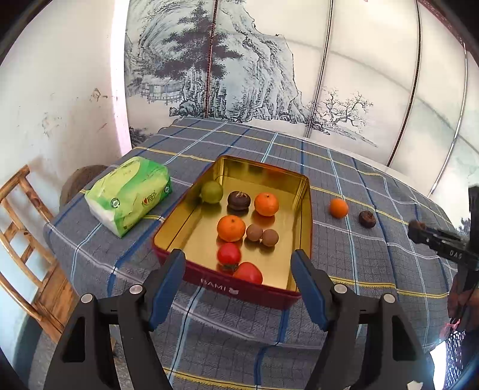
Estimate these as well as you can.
What does the green fruit seen at <212, 190> measure across, in millimeters? ~36 millimeters.
Depth of the green fruit seen at <212, 190> from the viewer, in millimeters? ~294 millimeters.
between the red tomato seen at <248, 272> and the green tissue pack seen at <122, 196> which is further from camera The green tissue pack.
